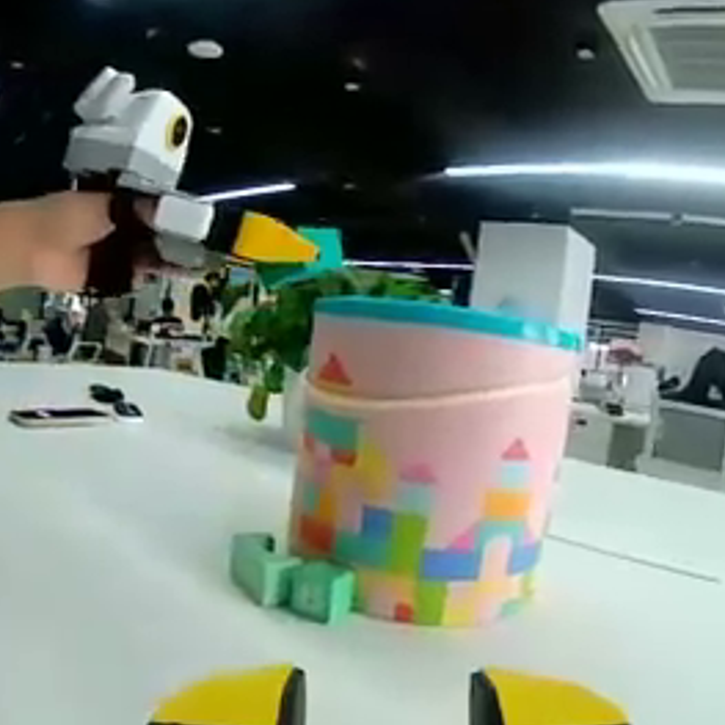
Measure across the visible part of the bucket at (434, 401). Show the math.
True size: about 17.4 cm
Opposite edges: (299, 445), (552, 482)
Size in pixels = sqrt((552 - 299)^2 + (482 - 445)^2) = 256 px
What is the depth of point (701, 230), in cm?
466.0
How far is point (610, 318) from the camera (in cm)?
545.5
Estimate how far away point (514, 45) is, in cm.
259.7
